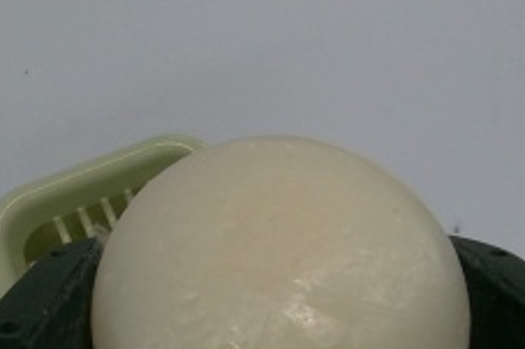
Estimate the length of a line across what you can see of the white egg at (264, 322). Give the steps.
Actual size ≈ 6.0 cm
Opposite edges: (93, 322), (468, 322)
Size in pixels = 468 − 93 = 375 px
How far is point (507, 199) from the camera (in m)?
0.202
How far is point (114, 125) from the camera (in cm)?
21.7
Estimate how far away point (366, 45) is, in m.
0.240
